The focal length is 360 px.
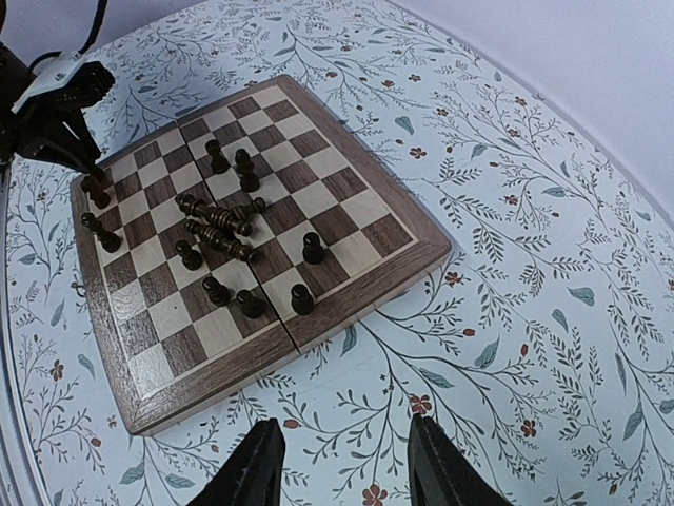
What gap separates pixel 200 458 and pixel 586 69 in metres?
0.600

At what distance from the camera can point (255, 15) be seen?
1.768 ft

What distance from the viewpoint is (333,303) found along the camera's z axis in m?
0.252

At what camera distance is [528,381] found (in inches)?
9.56

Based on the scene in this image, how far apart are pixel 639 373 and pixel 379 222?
283 mm

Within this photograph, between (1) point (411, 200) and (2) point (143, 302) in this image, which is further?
(1) point (411, 200)

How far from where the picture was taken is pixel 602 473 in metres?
0.198

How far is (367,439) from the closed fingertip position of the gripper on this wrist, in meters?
0.158

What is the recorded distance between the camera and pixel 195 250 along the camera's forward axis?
26.4cm

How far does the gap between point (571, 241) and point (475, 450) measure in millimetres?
217

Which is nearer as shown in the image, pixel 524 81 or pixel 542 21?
pixel 542 21

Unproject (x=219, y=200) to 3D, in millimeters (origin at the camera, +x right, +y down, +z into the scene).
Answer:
(-103, -43, 298)

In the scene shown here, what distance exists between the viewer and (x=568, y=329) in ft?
0.857

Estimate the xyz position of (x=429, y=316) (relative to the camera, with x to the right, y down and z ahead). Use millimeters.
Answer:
(71, 52, 272)

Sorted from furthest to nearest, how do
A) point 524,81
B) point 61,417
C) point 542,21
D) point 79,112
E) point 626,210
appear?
point 524,81 > point 542,21 > point 626,210 > point 79,112 > point 61,417

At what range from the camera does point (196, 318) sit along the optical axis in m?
0.247

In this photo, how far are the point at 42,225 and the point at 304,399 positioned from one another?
1.188 ft

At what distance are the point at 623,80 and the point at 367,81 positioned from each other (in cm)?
34.0

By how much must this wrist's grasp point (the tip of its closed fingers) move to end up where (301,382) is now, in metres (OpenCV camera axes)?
(-0.028, 0.044, 0.156)

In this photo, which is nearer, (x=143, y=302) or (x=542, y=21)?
(x=143, y=302)

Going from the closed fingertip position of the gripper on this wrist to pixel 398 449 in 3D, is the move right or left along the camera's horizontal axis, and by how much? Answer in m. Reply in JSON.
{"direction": "right", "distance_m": 0.041}

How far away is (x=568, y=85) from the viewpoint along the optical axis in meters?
0.399

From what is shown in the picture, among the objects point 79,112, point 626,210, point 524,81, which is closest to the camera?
point 79,112

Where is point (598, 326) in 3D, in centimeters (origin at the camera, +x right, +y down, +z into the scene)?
(23.4, 6.8, 26.1)

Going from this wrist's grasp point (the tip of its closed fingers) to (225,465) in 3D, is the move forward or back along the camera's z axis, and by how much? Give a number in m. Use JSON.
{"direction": "back", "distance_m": 0.025}

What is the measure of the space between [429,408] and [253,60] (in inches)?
18.87

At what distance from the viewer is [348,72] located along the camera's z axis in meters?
0.431
